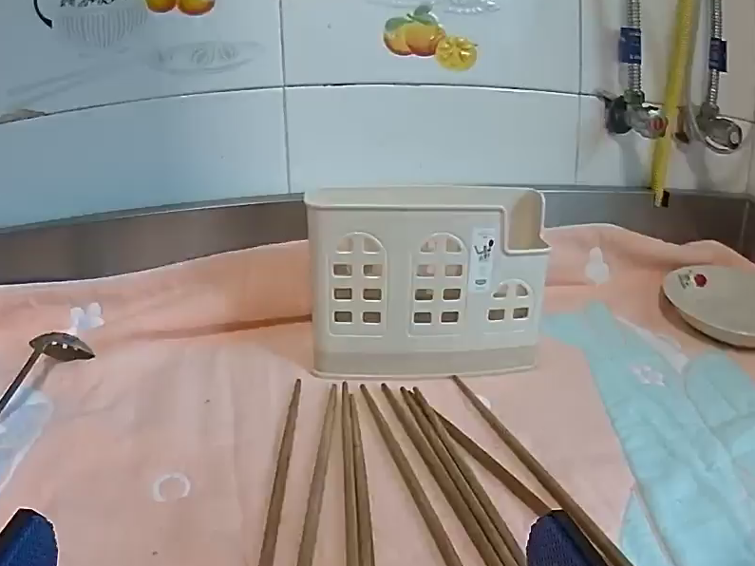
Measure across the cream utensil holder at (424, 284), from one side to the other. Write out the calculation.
True size ≈ 15.3 cm
Edge pixels: (427, 187), (430, 376)
Size in pixels = √((430 - 427)² + (376 - 187)²) = 189 px
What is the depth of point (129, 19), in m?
0.463
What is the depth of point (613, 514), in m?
0.307
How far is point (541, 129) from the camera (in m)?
0.561
